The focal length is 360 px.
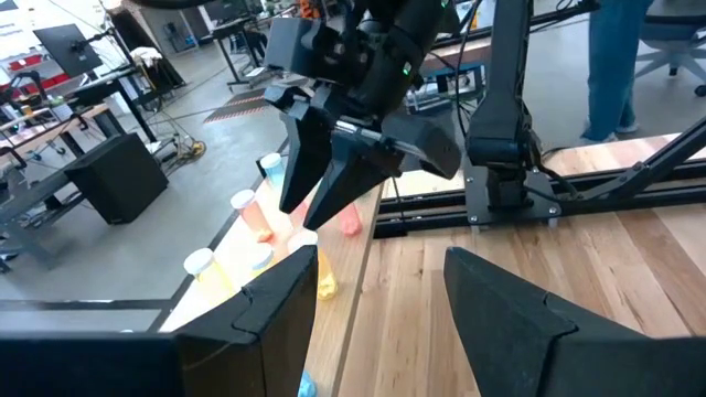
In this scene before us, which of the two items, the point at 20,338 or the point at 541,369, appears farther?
the point at 541,369

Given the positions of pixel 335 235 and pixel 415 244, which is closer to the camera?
pixel 335 235

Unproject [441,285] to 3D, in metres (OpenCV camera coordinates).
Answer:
(0.113, 0.110, 0.468)

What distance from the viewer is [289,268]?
0.086 meters

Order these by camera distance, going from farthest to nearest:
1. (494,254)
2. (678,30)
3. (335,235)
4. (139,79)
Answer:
(139,79), (678,30), (494,254), (335,235)

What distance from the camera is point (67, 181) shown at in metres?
2.828

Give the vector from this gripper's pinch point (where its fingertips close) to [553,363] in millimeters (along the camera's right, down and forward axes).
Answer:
(23, 8, -50)

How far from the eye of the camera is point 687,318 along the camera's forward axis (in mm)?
349

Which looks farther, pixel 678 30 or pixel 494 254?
pixel 678 30

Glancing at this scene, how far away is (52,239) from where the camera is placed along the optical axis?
2937 millimetres

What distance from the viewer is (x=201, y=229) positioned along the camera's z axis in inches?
94.26

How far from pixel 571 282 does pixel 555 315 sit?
1.373 ft

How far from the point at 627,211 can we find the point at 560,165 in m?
0.135

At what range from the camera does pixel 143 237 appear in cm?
253.3

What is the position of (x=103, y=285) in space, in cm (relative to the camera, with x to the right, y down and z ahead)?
(-156.1, 51.8, 219.1)

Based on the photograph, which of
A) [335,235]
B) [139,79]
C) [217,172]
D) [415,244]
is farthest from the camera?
[139,79]

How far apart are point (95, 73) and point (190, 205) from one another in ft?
6.332

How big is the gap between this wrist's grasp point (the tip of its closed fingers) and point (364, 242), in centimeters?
25.3

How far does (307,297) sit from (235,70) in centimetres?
605.1

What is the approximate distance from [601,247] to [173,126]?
435.8 centimetres

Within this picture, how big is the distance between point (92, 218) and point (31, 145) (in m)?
0.785

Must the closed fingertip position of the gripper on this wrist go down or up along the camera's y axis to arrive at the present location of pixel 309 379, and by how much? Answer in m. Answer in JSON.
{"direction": "down", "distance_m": 0.106}

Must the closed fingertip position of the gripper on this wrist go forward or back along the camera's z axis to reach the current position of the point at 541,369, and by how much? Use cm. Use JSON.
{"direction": "back", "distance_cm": 4.7}

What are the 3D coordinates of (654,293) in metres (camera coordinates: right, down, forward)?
(0.319, 0.099, 0.377)

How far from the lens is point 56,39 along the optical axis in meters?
3.025

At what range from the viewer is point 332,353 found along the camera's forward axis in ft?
0.878

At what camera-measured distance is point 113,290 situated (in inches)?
82.91
